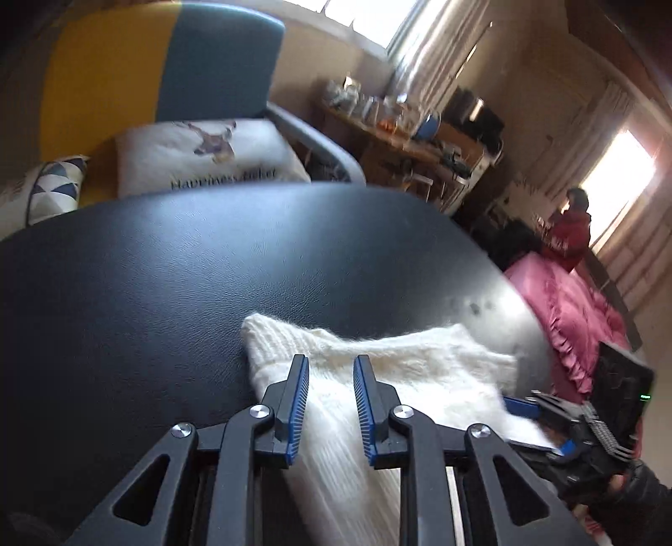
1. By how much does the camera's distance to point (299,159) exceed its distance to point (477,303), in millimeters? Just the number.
335
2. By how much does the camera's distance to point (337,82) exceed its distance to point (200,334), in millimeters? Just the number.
845
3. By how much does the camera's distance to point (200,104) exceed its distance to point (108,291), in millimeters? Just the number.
378
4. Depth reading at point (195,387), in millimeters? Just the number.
147
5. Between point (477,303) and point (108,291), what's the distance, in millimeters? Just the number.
463
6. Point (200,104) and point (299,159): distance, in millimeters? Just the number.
364
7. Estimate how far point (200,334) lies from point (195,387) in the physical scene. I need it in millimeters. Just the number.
40
